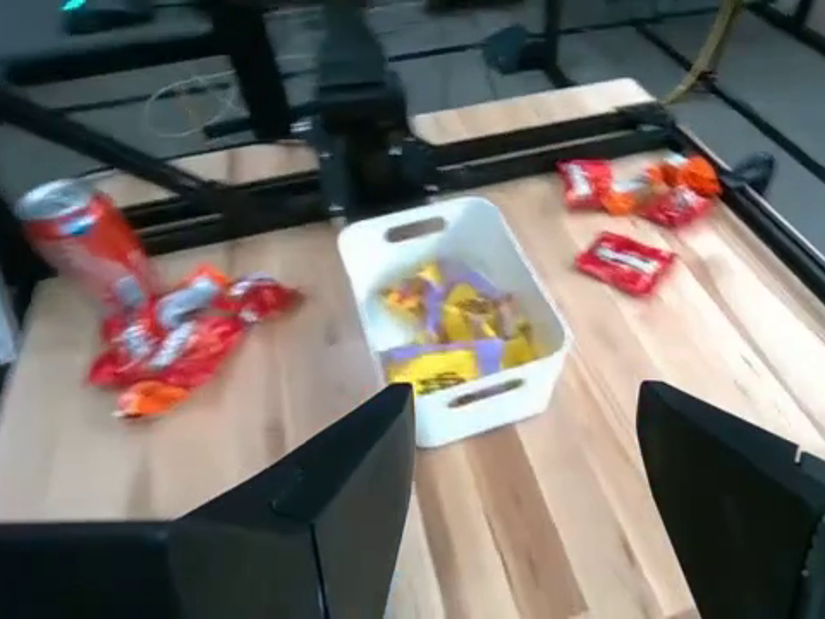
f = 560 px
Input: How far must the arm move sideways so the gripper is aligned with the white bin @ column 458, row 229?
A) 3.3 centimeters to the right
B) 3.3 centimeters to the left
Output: B) 3.3 centimeters to the left
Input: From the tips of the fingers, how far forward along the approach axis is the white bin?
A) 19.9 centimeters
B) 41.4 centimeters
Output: B) 41.4 centimeters
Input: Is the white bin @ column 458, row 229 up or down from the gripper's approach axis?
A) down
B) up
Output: A) down
